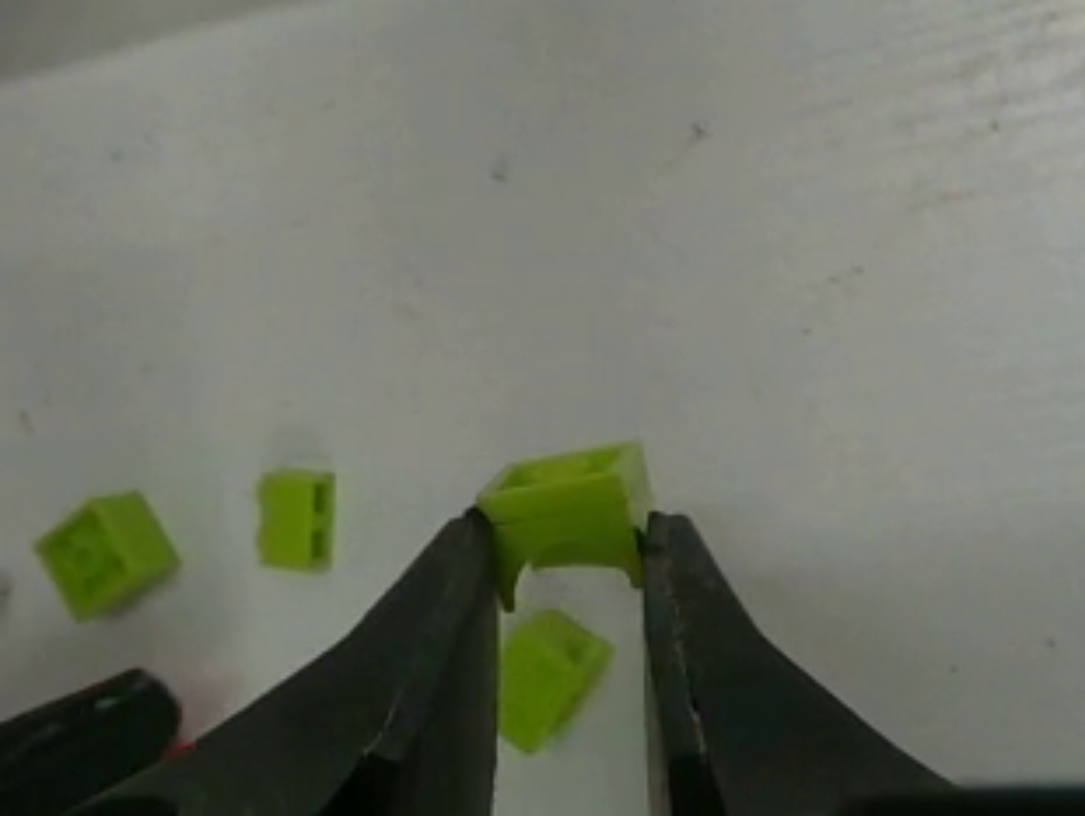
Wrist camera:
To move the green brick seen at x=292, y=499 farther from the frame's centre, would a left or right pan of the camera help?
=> right
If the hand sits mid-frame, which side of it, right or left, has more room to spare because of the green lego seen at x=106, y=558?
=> right
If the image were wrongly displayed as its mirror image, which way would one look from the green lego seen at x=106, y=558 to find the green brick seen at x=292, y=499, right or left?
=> left
